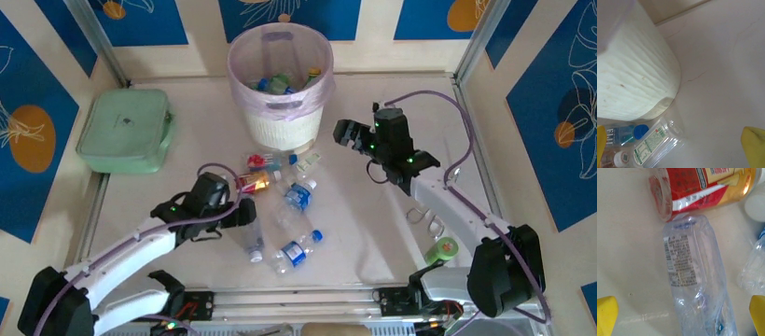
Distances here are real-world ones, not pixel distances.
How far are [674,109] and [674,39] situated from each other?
207mm

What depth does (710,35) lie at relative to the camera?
1.165ft

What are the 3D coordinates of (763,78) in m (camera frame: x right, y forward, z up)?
(0.153, 0.264, 0.011)

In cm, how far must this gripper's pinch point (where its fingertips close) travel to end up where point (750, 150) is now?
4.9

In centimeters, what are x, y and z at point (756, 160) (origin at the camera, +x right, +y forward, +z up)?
(4.3, 8.2, -4.4)

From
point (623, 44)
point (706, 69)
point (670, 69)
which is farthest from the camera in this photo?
point (706, 69)

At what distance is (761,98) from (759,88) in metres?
0.020

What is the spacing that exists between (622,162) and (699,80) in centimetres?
23.8

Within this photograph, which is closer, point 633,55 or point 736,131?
point 633,55

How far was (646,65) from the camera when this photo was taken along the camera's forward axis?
208 millimetres

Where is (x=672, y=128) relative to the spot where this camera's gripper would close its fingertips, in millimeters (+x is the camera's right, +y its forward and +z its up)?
(-12, 180, -56)

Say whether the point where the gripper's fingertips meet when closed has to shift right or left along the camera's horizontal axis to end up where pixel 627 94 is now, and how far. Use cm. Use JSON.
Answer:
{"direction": "left", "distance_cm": 7.6}

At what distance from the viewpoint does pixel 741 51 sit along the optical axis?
0.996 feet

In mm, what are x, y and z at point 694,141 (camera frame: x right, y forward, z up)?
(26, 269, -112)

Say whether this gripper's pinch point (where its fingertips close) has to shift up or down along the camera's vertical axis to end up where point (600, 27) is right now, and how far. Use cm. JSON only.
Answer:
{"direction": "up", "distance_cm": 9.1}

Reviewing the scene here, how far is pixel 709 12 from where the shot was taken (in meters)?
0.390

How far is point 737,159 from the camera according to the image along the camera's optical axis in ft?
0.758

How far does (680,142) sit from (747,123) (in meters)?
0.132

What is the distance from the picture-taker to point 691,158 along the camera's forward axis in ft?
0.850

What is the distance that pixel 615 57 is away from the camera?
0.160 metres

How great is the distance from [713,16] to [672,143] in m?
0.336

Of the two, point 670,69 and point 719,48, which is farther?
point 719,48

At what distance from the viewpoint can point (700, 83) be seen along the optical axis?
12.34 inches

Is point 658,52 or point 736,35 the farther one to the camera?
point 736,35

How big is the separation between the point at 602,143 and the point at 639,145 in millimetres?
178

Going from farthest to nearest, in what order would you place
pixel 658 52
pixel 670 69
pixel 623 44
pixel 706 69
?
pixel 706 69 > pixel 670 69 > pixel 658 52 > pixel 623 44

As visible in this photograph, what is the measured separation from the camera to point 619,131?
28.7 centimetres
